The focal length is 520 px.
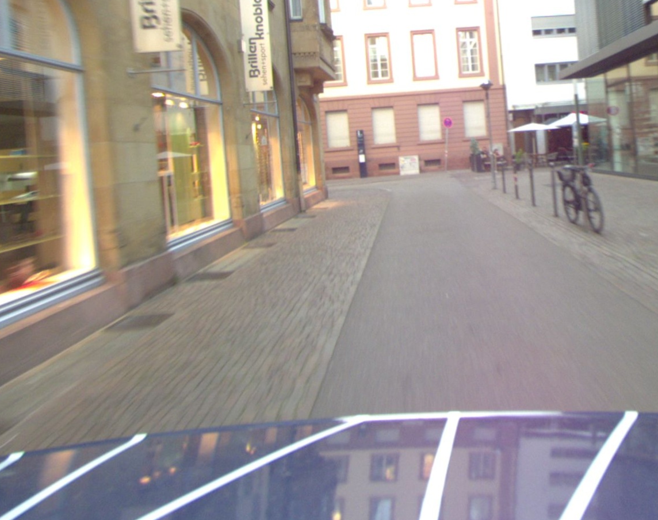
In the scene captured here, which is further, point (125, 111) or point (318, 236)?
point (318, 236)

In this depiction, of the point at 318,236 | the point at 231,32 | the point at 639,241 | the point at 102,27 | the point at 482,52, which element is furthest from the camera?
the point at 482,52

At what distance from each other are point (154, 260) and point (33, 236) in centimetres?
128

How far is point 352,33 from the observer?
96.4 ft

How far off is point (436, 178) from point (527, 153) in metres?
8.45

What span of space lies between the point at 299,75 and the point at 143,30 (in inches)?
345

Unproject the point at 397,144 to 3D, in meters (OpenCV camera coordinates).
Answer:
(4.07, -6.73, 30.26)

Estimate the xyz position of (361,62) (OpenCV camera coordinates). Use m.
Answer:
(1.91, -11.42, 29.68)

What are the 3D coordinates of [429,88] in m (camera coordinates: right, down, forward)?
(5.87, -9.93, 29.30)

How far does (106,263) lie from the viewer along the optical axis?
606 cm

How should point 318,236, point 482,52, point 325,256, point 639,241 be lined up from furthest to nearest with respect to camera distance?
point 482,52
point 318,236
point 325,256
point 639,241

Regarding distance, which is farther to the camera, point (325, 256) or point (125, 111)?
point (325, 256)

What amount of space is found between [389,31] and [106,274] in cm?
2707

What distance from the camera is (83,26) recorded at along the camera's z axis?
5.59 metres

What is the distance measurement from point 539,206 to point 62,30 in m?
10.5

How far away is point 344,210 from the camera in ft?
50.0

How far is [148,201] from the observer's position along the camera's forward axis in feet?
22.2

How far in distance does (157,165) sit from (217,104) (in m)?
2.01

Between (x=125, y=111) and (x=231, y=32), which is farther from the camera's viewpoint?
(x=231, y=32)

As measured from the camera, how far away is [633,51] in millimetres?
11970

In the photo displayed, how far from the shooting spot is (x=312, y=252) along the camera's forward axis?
9.27 metres

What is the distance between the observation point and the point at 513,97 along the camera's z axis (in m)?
28.6

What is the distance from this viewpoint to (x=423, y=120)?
29940mm
